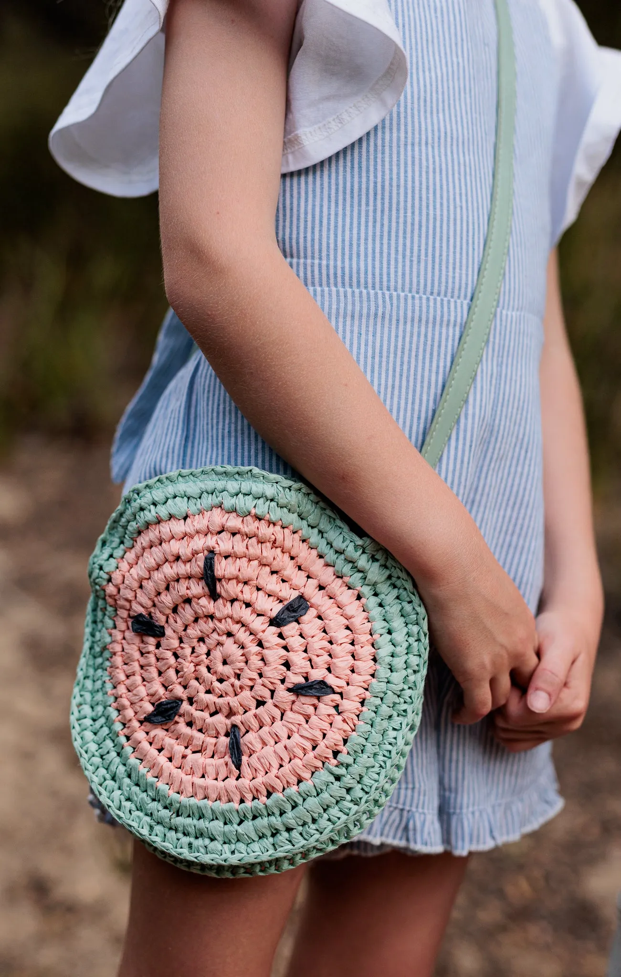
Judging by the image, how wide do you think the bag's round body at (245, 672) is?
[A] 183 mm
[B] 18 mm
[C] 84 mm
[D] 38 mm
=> [A] 183 mm
